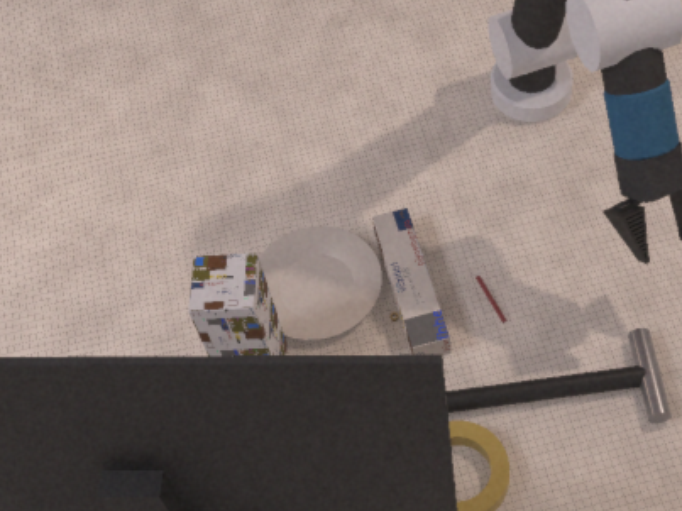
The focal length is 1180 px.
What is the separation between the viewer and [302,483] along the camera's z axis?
105.8 cm

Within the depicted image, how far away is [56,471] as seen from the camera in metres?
1.065

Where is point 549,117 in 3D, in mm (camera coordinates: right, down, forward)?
(278, -185, 1557)

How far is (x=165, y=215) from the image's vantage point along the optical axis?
1.550 m

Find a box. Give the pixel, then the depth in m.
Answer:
(412, 285), 1.403 m

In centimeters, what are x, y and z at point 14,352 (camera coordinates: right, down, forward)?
(-39.5, 11.8, 146.3)

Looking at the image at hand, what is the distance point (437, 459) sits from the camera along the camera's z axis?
99.7 cm

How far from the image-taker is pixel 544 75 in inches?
59.87

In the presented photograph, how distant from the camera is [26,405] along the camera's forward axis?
95.1 centimetres

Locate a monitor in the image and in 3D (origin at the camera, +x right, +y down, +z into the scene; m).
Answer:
(143, 462), at (-0.171, 0.180, 1.038)

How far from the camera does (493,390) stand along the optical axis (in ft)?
4.358

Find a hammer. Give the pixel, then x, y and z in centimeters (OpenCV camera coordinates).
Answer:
(579, 384), at (27.1, 14.7, 132.0)

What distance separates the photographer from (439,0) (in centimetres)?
170.5
